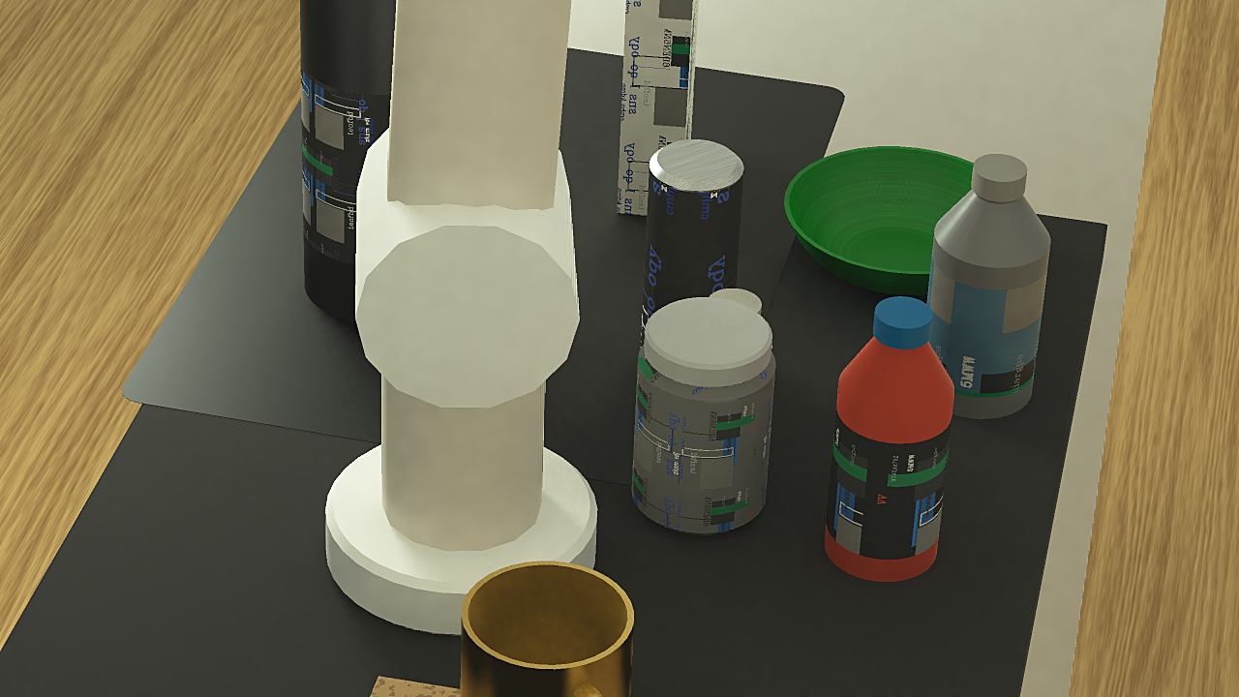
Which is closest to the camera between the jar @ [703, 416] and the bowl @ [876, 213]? The jar is nearer the lens.
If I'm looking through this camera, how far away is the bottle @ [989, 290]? Roughly 1.97m from the viewpoint.
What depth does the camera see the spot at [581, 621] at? Around 1.66m.
